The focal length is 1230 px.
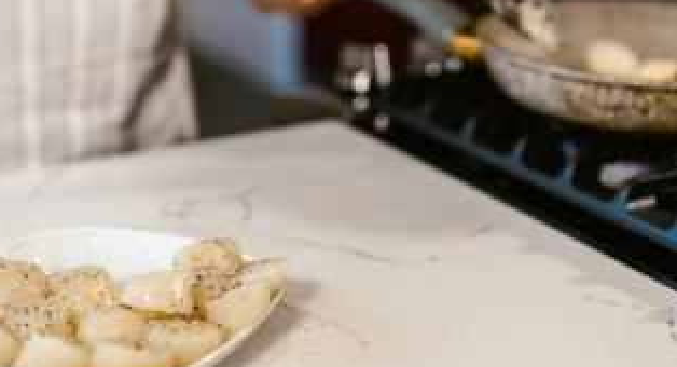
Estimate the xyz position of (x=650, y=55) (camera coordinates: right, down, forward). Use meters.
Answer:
(0.30, -0.12, 1.17)

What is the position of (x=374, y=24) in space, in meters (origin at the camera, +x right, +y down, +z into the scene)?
(0.08, -0.34, 2.65)

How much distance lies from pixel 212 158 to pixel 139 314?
383mm

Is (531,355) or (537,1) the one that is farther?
(537,1)

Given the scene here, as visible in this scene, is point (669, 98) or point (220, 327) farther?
point (669, 98)

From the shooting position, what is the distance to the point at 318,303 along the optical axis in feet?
2.65

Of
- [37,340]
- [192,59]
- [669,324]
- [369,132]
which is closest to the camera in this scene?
[37,340]

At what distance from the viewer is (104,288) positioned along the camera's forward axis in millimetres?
730

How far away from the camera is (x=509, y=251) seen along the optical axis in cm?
90

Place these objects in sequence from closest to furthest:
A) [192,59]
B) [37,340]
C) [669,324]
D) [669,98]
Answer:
[37,340] → [669,324] → [669,98] → [192,59]

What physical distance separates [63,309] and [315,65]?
1.96m

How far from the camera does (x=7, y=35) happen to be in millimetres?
1208

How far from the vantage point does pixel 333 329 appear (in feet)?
2.54

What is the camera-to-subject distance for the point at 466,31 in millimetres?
1100

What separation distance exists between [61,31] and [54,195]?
0.99ft

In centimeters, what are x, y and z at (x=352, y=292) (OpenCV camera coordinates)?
(1, 7, 82)

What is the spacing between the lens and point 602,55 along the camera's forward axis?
1077 mm

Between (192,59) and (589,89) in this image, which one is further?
(192,59)

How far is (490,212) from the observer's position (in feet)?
3.18

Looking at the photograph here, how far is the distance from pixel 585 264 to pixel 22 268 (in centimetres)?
39

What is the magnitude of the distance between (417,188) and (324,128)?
0.58ft

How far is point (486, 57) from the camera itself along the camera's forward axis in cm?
104

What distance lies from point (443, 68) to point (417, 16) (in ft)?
0.39
